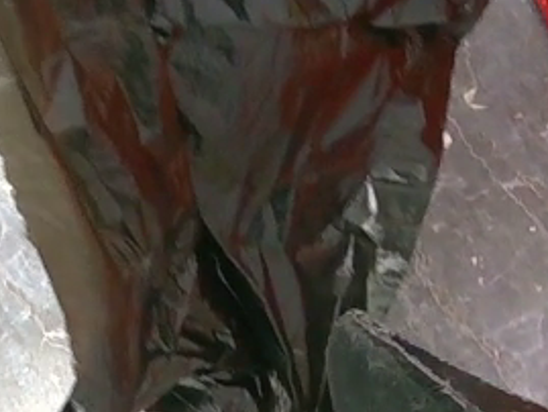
Query: Could you estimate how far the point at (500, 105) is from the camera? Give it in centimetres. Reply in plain English.
Result: Estimated at 44.0 cm.
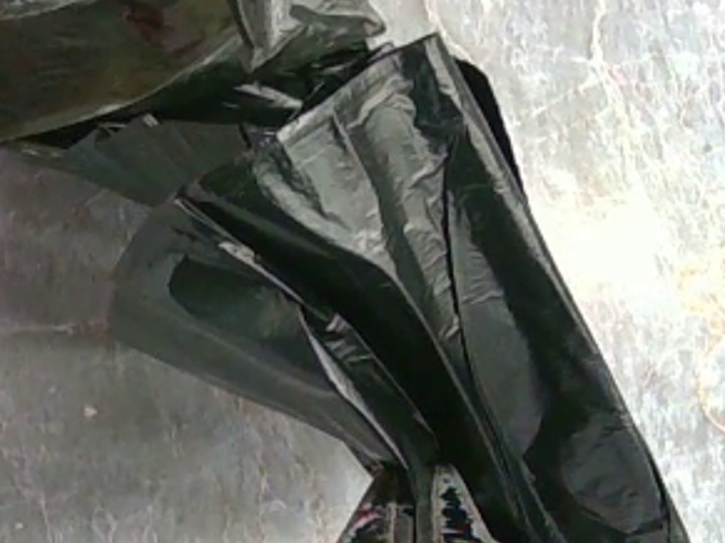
Query: Could you estimate how far the point at (686, 402) is from the camera? Give it in centimetres. Reply in plain English.
Result: Estimated at 30.4 cm.
